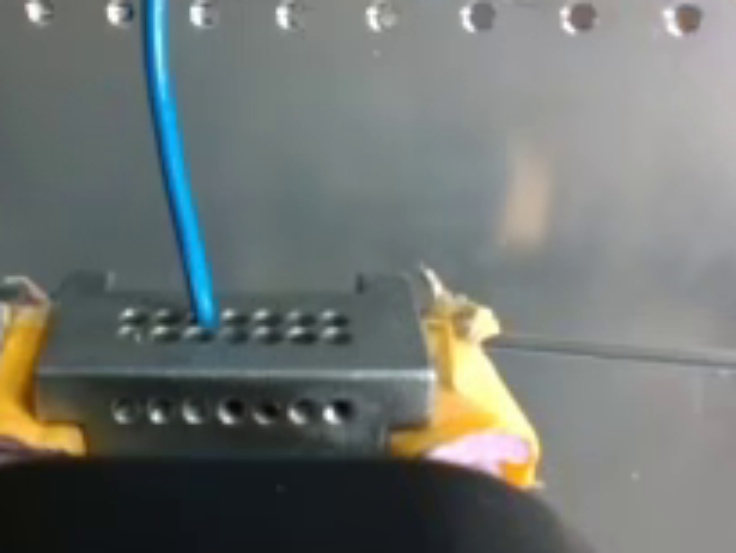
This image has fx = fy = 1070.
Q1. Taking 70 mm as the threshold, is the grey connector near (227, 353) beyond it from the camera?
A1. Yes

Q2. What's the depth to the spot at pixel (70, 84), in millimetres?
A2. 247 mm

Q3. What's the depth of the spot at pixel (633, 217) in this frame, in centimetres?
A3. 23.8 cm

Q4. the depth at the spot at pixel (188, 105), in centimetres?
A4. 24.5 cm

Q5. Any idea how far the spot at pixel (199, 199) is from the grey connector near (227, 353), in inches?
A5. 5.4 in

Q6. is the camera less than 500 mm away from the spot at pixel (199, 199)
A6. Yes

